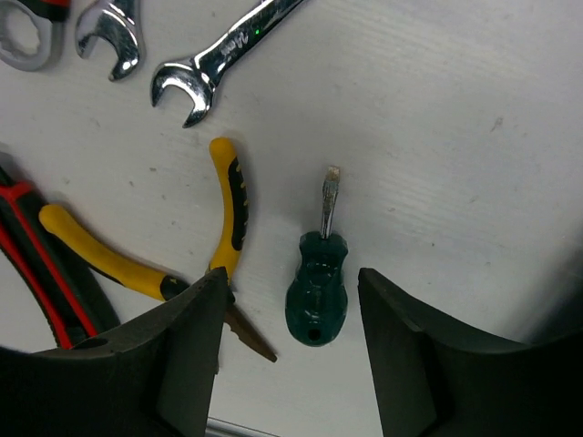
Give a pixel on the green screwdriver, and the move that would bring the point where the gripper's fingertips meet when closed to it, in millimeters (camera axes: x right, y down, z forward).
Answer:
[317,292], offset (13, 13, 31)

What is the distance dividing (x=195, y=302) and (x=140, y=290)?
0.116 metres

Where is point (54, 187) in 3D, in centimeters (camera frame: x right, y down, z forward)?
(-13.1, -1.8, 19.2)

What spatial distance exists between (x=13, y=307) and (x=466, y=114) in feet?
0.963

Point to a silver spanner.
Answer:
[228, 50]

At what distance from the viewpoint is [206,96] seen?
16.3 cm

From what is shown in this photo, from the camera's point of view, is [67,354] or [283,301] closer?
[67,354]

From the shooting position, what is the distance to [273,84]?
0.533 ft

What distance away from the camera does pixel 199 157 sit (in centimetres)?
18.0

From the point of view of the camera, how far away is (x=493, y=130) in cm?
16.6

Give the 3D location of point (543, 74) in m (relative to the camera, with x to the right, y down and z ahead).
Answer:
(0.107, -0.064, 0.154)

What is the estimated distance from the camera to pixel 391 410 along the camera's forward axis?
10.2cm

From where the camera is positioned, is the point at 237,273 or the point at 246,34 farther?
the point at 237,273

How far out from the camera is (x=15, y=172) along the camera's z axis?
7.45 inches

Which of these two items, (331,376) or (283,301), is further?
(331,376)

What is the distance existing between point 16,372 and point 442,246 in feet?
0.622

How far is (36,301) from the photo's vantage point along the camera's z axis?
23.0 cm

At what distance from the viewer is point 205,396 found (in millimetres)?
115

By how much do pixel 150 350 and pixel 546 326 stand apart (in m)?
0.232
